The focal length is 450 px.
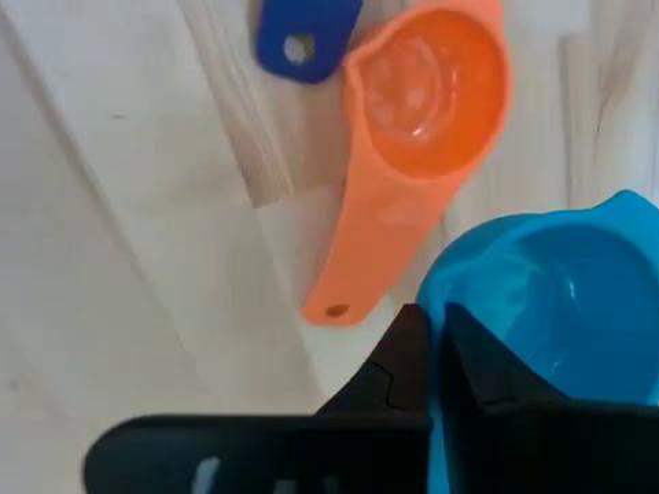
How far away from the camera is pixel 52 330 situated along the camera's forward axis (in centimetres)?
16.5

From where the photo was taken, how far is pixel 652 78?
237 mm

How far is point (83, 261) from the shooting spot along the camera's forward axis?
16.2 cm

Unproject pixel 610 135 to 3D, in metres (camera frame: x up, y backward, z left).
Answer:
(0.064, -0.238, -0.160)

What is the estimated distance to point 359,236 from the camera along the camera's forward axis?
186 millimetres

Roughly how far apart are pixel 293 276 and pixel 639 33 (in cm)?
22.4

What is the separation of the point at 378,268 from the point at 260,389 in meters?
0.077

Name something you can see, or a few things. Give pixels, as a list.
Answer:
- light blue measuring cup (564, 309)

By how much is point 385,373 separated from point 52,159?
133mm

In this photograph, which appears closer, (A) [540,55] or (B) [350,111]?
(B) [350,111]

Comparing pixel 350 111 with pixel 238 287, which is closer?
pixel 350 111

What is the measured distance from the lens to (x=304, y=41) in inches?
6.43

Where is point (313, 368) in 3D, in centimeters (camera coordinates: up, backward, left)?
(-5.8, -21.2, 0.7)

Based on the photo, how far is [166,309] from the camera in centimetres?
17.8

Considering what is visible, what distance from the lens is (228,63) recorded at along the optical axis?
15.8 cm

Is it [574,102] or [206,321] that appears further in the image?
[574,102]

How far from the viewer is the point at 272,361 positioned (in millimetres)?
203
